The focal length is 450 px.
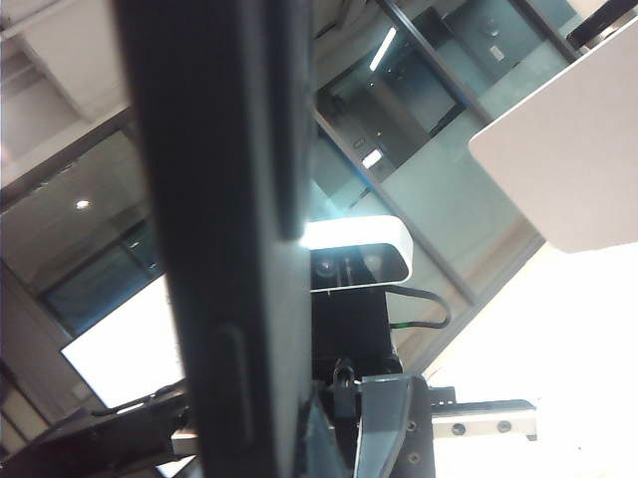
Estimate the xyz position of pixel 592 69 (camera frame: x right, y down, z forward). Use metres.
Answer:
(0.389, -0.245, 0.661)

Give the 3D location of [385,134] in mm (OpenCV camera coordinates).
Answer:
(458, -779, 3435)

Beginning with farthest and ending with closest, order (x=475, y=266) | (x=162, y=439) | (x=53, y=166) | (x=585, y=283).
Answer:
(x=475, y=266)
(x=53, y=166)
(x=585, y=283)
(x=162, y=439)

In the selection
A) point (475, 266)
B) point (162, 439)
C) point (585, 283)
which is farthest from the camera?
point (475, 266)

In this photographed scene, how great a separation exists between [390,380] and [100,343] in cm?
242.4

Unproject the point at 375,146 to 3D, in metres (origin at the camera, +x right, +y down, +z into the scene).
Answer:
(0.380, -0.684, 3.411)

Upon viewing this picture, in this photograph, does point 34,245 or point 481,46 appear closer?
point 34,245

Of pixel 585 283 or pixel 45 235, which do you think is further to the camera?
pixel 45 235

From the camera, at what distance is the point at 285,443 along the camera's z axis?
76mm

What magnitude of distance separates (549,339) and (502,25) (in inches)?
134.84

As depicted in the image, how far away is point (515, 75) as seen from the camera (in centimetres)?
348.3

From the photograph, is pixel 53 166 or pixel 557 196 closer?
pixel 557 196

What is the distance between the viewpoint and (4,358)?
285.5 centimetres

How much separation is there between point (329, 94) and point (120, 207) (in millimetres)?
1723

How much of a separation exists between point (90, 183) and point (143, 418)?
306.8 centimetres

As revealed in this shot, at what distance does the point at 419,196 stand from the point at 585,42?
7.531 ft

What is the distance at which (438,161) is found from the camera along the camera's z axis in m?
3.396

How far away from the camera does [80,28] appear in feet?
7.158

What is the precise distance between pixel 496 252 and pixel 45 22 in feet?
9.932

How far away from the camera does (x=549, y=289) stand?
0.980 meters

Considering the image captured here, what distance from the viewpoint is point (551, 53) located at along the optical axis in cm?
350.2

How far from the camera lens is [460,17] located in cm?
353.0

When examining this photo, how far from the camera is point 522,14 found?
348.3cm
